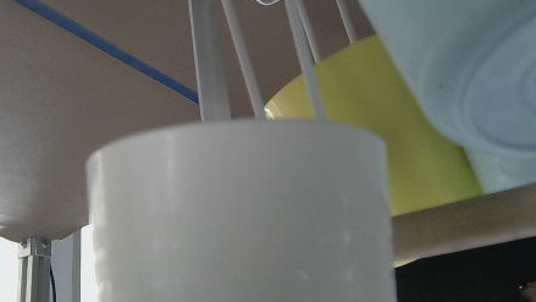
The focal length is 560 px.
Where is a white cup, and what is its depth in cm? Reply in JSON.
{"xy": [244, 231], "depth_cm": 8.8}
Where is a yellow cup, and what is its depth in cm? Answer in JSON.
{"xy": [366, 94], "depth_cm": 22.0}
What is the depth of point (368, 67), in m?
0.221
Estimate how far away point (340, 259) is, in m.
0.092
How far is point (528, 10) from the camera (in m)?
0.093
